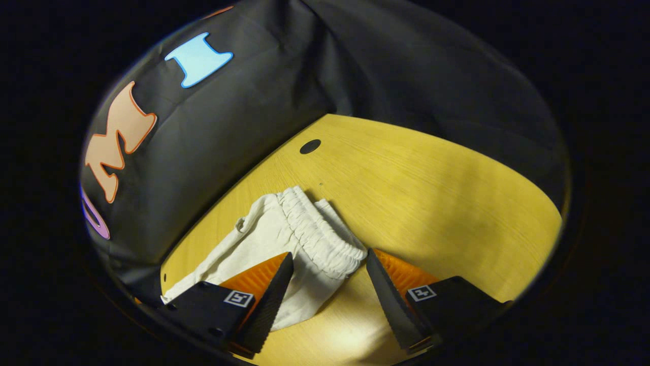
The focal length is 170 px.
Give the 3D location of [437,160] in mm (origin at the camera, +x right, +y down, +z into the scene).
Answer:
(153, -42, 182)

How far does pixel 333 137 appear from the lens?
36.2 centimetres

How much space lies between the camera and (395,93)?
0.46m

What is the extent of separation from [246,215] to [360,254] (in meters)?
0.26

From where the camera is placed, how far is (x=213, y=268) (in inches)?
7.67

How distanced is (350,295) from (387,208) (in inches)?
4.53

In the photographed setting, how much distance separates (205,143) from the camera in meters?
0.34

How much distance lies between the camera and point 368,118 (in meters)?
0.58

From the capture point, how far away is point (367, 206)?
0.19 m

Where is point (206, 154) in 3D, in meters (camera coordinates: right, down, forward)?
(-0.335, -0.105, 0.360)

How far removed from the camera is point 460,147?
0.561 ft

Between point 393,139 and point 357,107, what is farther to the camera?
point 357,107

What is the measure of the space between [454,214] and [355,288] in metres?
0.13

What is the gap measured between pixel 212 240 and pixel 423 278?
402 millimetres

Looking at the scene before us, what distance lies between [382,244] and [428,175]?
113 mm

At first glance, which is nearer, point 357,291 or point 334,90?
point 357,291

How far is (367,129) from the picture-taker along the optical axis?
1.059 feet

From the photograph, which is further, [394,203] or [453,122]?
[453,122]

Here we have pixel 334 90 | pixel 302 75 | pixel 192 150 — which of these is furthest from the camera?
pixel 334 90

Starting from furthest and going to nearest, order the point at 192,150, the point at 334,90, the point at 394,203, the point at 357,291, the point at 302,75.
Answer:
the point at 334,90 > the point at 302,75 > the point at 192,150 > the point at 394,203 > the point at 357,291

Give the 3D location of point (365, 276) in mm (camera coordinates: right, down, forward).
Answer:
(39, 97, 131)

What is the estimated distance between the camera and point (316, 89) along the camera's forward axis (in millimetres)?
449

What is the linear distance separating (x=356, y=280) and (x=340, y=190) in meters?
0.14
